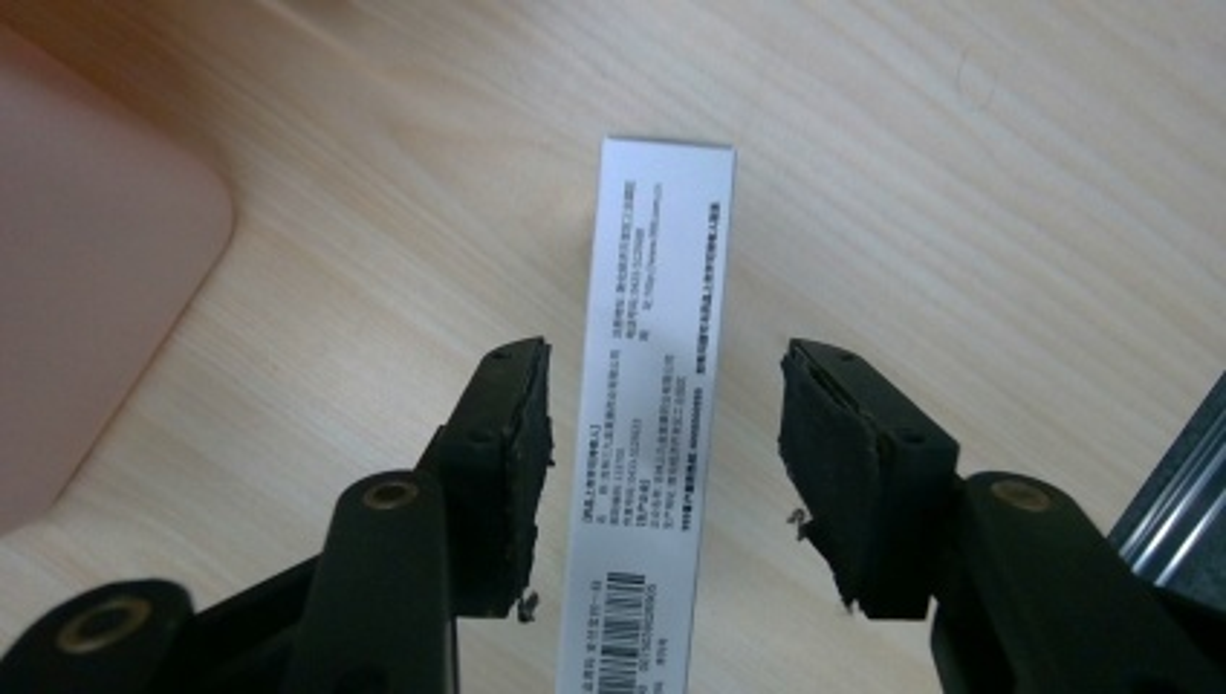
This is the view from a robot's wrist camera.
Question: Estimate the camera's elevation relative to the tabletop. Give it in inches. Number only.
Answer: 8.9

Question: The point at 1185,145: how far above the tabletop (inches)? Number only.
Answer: 0.0

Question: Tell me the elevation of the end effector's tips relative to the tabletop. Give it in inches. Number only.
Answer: 4.5

